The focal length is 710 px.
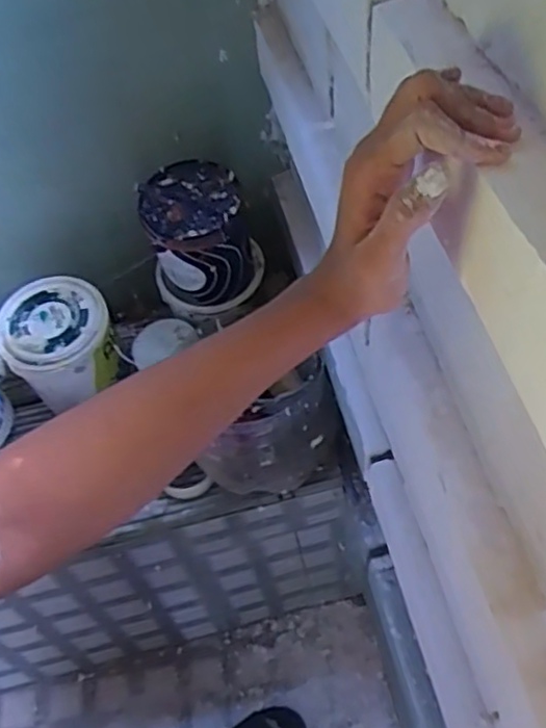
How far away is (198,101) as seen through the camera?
1147 mm

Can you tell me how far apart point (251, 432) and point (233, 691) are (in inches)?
29.59

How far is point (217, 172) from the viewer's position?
1047mm

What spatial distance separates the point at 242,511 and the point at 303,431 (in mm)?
231

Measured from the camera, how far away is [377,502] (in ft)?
2.933

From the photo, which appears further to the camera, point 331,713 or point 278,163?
point 331,713

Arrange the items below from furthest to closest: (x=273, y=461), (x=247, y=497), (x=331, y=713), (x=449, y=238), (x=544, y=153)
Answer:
1. (x=331, y=713)
2. (x=247, y=497)
3. (x=273, y=461)
4. (x=449, y=238)
5. (x=544, y=153)

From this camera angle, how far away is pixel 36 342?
3.692ft

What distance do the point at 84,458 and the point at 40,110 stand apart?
93.8cm

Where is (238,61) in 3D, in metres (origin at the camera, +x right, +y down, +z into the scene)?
(-0.049, -0.447, 1.079)

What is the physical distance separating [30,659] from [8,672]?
0.066m

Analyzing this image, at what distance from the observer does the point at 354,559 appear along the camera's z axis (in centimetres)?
142.6

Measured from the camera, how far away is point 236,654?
4.987ft

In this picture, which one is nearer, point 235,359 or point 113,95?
point 235,359

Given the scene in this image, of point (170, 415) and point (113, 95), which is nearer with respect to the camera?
point (170, 415)

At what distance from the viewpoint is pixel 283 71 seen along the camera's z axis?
3.436 feet

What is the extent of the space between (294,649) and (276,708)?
13.1cm

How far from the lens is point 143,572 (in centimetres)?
123.8

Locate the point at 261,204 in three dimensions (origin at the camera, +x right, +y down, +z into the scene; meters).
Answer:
(-0.018, -0.267, 1.207)

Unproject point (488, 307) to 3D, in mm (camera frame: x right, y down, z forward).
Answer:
(111, -29, 360)

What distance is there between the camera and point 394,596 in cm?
105.8

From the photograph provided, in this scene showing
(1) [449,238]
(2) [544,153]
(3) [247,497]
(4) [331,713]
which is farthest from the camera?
(4) [331,713]

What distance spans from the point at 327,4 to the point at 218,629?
1.246m
